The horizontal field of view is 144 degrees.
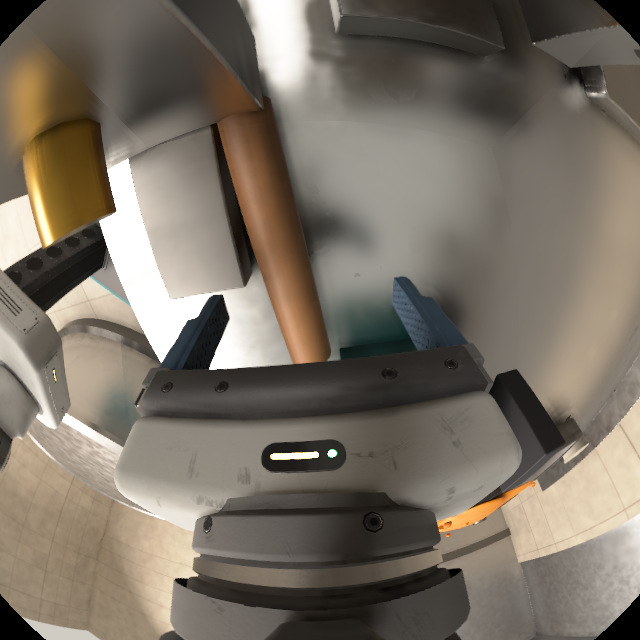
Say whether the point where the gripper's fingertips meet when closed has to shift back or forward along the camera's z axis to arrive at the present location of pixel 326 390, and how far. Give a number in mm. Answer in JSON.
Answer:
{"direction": "back", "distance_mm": 95}

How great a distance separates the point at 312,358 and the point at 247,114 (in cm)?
18.7

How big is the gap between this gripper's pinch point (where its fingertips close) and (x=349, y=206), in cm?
8.0

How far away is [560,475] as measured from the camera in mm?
728

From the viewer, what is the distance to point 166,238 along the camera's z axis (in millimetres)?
156

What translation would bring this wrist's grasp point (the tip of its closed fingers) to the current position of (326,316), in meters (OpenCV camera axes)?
(0.013, 0.011, 0.070)

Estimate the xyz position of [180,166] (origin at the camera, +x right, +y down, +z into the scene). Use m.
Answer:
(-0.093, -0.102, 0.130)

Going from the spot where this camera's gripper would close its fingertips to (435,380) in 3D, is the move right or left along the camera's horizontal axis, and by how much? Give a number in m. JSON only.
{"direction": "right", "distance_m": 0.041}

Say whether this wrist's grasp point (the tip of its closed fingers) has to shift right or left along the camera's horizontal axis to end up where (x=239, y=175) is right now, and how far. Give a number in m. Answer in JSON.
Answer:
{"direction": "left", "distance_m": 0.042}

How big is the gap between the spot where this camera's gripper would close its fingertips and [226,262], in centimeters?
6.6

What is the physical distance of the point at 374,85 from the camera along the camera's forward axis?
0.126m

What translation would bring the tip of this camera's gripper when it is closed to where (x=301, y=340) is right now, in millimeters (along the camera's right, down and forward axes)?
(-7, 31, 38)

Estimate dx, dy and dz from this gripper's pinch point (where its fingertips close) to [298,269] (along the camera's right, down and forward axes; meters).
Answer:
(-0.007, -0.020, 0.008)

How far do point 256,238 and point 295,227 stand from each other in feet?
0.087

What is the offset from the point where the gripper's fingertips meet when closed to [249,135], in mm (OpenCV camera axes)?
(-34, -94, -46)

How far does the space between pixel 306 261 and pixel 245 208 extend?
0.056 m

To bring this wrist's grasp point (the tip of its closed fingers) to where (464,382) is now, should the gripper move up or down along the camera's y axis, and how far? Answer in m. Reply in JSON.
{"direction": "down", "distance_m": 0.033}

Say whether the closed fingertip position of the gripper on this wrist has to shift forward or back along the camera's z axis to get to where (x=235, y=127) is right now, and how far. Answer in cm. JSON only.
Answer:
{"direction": "back", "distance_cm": 4.9}

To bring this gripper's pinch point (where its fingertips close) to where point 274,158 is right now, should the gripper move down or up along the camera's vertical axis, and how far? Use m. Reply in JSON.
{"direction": "up", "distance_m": 0.084}

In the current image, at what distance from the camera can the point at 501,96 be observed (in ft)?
0.383
